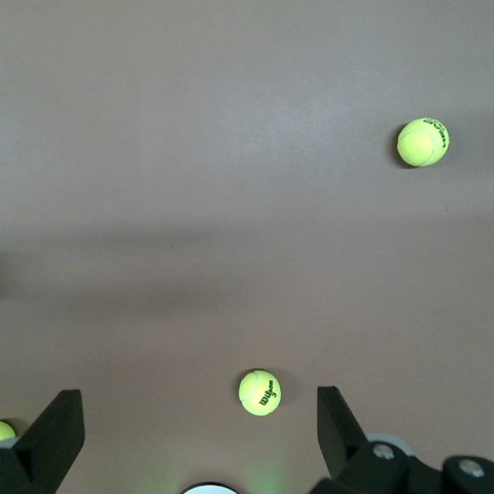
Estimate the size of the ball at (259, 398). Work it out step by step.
Physical span ≈ 7.0 cm
Edge pixels: (259, 369), (259, 416)
Span in the image = 416 - 369 = 47 px
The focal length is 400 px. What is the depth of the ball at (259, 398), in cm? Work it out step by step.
Distance = focal length × physical span / span in the image = 400 × 7.0 / 47 = 59.6 cm
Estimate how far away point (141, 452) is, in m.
0.708
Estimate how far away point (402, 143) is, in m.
0.564
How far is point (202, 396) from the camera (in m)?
0.685
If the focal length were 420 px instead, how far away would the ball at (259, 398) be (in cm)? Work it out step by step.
Distance = focal length × physical span / span in the image = 420 × 7.0 / 47 = 62.6 cm
